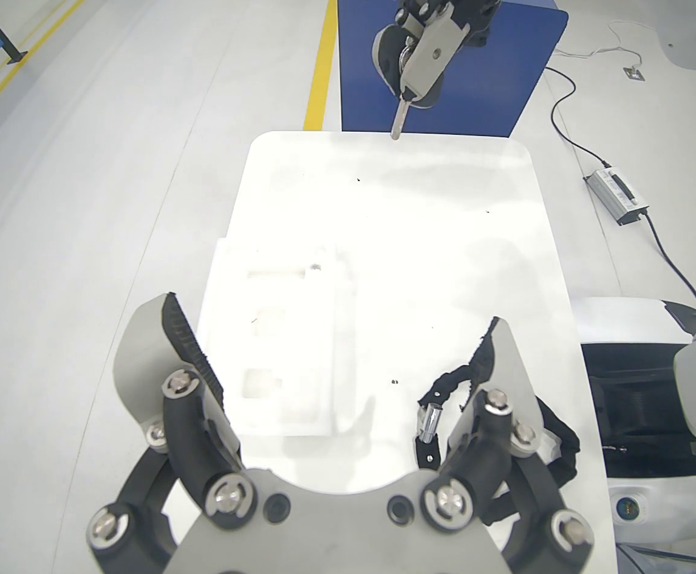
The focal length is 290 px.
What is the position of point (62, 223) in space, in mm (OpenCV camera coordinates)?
(-1382, -311, 1315)

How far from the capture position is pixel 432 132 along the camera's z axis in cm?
71.4

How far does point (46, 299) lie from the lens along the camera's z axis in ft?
3.751

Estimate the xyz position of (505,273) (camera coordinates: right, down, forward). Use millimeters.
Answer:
(269, -23, 499)

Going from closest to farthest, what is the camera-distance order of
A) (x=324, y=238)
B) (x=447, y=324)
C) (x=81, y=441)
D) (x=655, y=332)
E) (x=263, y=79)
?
1. (x=447, y=324)
2. (x=324, y=238)
3. (x=655, y=332)
4. (x=81, y=441)
5. (x=263, y=79)

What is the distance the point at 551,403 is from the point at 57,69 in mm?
3406

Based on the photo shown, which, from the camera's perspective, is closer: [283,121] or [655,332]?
[655,332]

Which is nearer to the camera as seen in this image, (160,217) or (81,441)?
(81,441)

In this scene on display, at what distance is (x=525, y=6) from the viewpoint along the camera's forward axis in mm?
481

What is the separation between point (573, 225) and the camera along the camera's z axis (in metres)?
1.310

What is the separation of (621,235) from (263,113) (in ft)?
6.138

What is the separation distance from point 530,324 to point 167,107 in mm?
2121

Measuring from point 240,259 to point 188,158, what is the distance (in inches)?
52.57

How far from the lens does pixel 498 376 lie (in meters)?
0.092

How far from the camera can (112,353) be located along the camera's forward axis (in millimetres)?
1041

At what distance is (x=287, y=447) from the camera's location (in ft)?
1.246

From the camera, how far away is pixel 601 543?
31.9 cm

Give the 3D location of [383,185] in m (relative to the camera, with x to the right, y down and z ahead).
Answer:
(0.070, -0.200, 0.588)

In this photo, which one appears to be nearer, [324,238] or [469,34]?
[469,34]

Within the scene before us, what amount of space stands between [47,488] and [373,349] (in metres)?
1.290

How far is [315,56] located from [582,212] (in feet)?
5.825

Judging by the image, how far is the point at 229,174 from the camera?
1.423 m

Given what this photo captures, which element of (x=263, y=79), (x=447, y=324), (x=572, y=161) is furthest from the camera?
(x=263, y=79)
